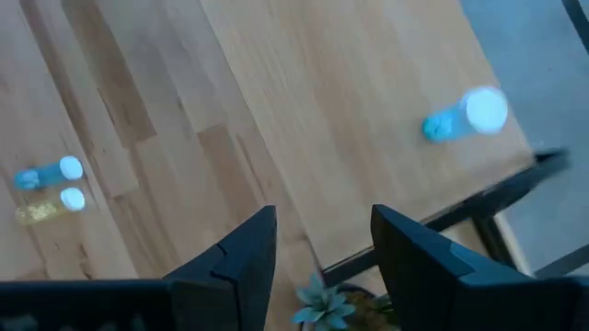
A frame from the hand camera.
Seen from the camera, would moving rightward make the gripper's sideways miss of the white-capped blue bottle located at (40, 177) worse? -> yes
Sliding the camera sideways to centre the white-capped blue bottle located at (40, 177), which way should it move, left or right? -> left
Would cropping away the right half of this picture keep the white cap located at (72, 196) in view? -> yes
